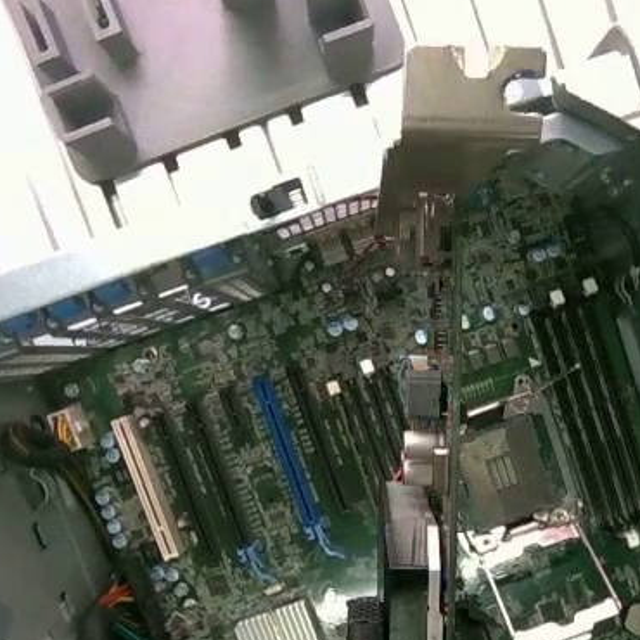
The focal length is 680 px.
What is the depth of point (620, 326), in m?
0.401
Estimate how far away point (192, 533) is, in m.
0.398
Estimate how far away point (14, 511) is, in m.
0.328
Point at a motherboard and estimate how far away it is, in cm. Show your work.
Position in the image: (244, 435)
Edges: (101, 508), (638, 408)
Size in the image = sqrt((638 - 101)^2 + (508 - 408)^2) = 546 px
Physical size ≈ 31.9 cm
Distance = focal length * physical size / size in the image = 680 * 31.9 / 546 = 39.7 cm
